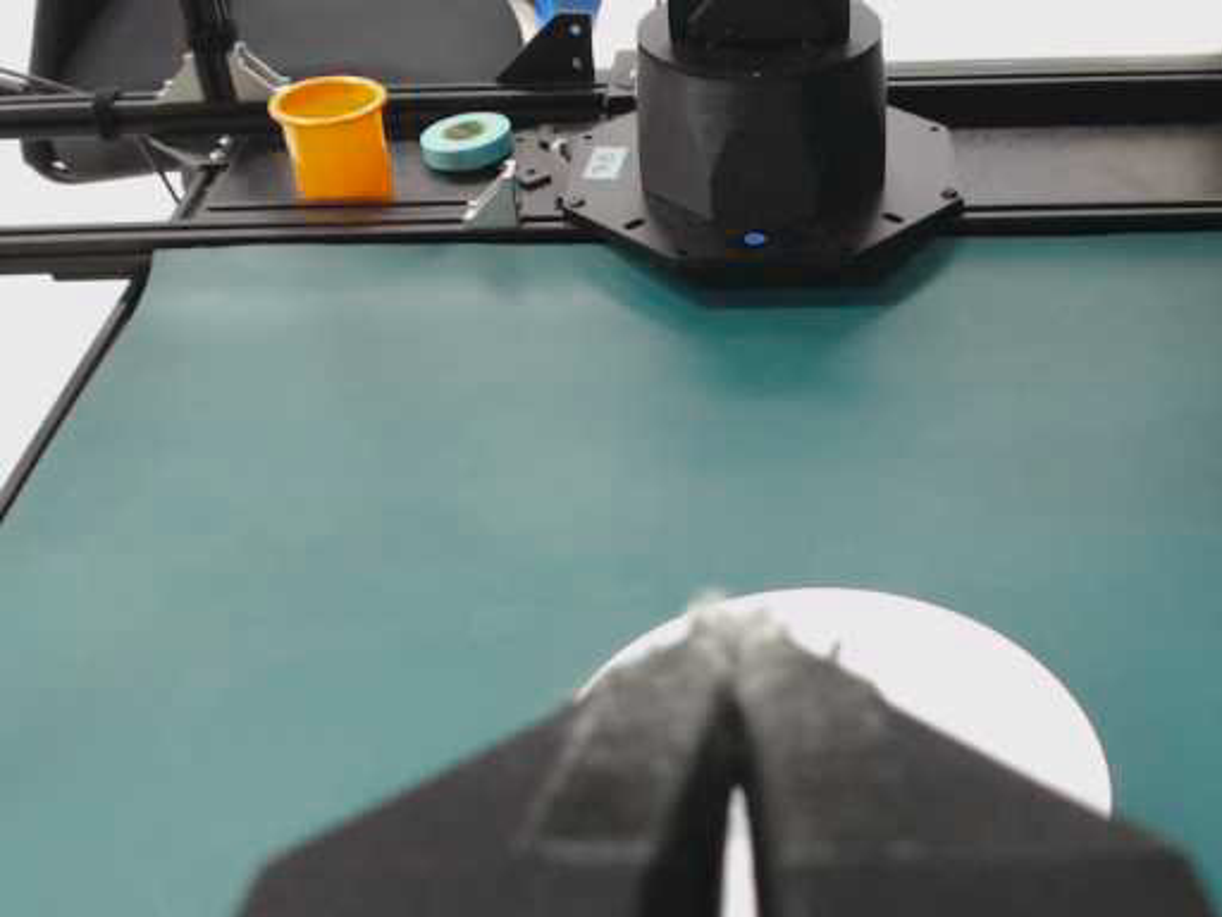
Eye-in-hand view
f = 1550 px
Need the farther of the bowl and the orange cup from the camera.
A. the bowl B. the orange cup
B
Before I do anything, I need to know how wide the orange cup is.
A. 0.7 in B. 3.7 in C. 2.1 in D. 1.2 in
C
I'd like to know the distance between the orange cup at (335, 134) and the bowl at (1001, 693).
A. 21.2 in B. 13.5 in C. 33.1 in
A
